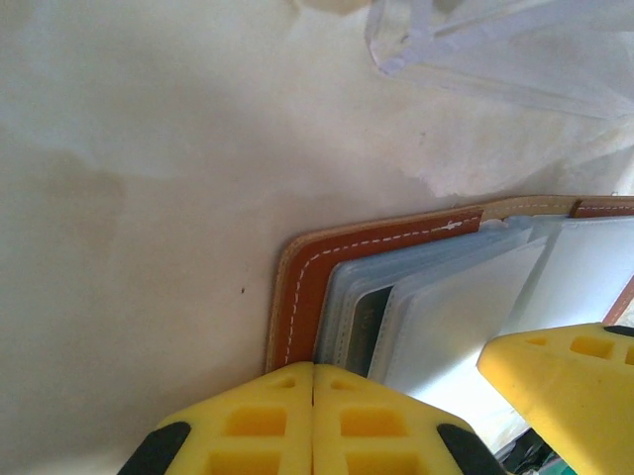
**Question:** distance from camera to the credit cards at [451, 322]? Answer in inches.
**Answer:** Close to 4.0 in.

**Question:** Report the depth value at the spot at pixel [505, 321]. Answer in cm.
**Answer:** About 13.0 cm.

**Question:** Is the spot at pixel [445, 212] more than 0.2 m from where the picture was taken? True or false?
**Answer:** false

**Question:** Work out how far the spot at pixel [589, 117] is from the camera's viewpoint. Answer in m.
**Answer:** Looks like 0.116 m.

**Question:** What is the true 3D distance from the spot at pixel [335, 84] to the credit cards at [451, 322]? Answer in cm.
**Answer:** Close to 6.9 cm.

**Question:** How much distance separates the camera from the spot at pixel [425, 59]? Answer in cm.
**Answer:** Its depth is about 7.1 cm.

